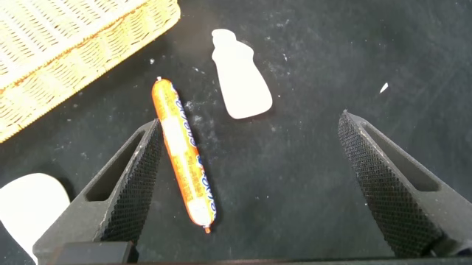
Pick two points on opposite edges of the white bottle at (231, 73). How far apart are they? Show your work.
Physical span: about 4.7 cm
Edge pixels: (218, 77), (255, 66)
Apparent span = sqrt((255 - 218)^2 + (77 - 66)^2) = 39 px
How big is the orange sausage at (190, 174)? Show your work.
Physical span: about 17.5 cm
Edge pixels: (158, 78), (209, 231)
Apparent span = sqrt((209 - 158)^2 + (231 - 78)^2) = 161 px
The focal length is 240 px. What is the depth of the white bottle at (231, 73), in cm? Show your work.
Depth = focal length * physical span / apparent span = 240 * 4.7 / 39 = 28.9 cm
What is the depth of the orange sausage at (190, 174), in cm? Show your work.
Depth = focal length * physical span / apparent span = 240 * 17.5 / 161 = 26.1 cm
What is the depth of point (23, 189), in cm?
21.2
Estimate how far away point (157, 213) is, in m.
0.247
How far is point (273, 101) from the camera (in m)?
0.305
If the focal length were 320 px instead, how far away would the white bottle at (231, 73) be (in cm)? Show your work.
Depth = focal length * physical span / apparent span = 320 * 4.7 / 39 = 38.6 cm
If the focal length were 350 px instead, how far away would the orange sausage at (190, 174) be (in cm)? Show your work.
Depth = focal length * physical span / apparent span = 350 * 17.5 / 161 = 38.0 cm
